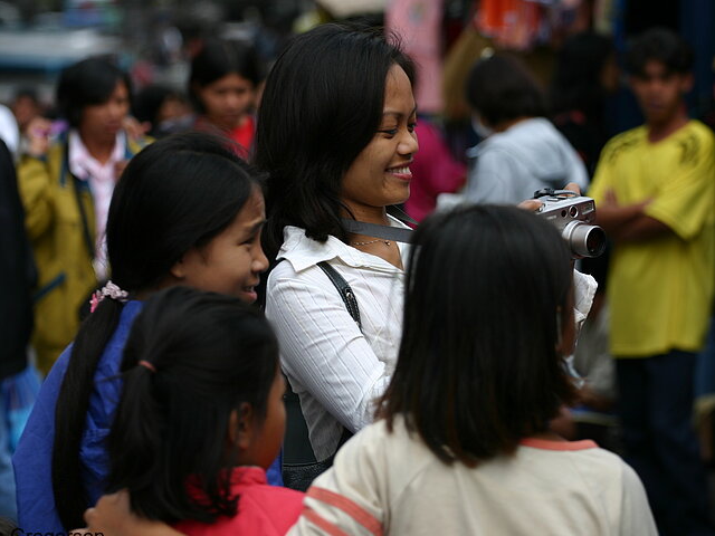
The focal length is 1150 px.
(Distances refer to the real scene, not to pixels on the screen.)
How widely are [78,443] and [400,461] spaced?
658 mm

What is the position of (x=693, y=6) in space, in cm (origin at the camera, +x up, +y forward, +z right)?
(129, 564, 166)

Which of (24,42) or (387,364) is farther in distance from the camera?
(24,42)

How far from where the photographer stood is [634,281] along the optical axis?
4.84m

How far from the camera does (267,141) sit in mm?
2474

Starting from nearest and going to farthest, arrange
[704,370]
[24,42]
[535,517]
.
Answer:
[535,517] < [704,370] < [24,42]

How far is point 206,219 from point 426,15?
6.82 m

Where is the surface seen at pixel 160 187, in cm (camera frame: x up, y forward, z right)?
(15, 216, -37)

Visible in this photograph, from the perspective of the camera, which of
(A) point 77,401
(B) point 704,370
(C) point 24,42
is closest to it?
(A) point 77,401

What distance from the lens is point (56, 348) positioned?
4.95 meters

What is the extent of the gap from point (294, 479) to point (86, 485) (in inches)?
16.7

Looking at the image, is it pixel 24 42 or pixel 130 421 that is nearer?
pixel 130 421

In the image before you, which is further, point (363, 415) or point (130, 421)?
point (363, 415)

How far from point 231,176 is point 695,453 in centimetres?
311

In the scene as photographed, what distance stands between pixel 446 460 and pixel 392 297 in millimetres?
670

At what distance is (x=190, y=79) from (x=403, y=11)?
12.4 feet

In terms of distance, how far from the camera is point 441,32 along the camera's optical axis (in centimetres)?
918

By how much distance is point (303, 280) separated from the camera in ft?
7.46

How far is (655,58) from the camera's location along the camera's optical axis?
186 inches

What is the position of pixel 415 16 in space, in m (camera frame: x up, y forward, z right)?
(1.91, 8.70, 0.44)

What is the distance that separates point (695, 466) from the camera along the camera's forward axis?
4662 mm

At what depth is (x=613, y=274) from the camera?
4.99m

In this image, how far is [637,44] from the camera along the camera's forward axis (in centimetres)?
482
